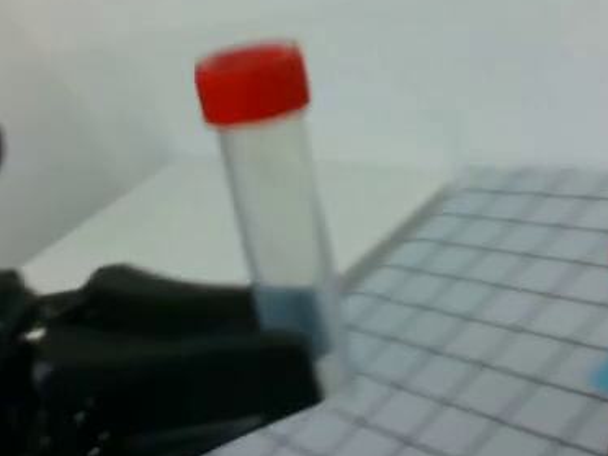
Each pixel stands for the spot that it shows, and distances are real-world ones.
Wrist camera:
- range point (494, 383) to point (424, 64): 0.358 m.
- point (512, 260) z-depth: 0.723 m.
- point (504, 249) z-depth: 0.741 m.
- line length point (512, 260) to point (71, 152): 0.917 m.
- point (424, 64) distance to camera: 0.874 m.
- viewer distance to point (344, 182): 1.008 m.
- d(point (504, 254), point (504, 249)): 0.009 m.
- point (71, 152) camera depth: 1.477 m.
